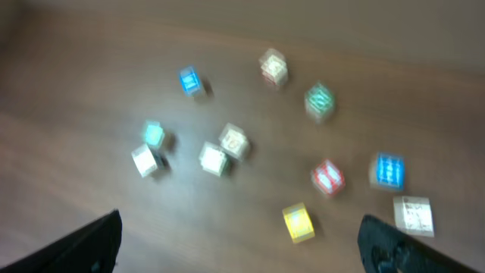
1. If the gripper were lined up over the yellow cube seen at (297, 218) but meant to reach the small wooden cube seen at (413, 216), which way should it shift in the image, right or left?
Right.
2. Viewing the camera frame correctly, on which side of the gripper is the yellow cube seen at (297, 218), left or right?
Right.
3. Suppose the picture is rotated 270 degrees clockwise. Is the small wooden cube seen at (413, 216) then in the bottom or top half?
Top.
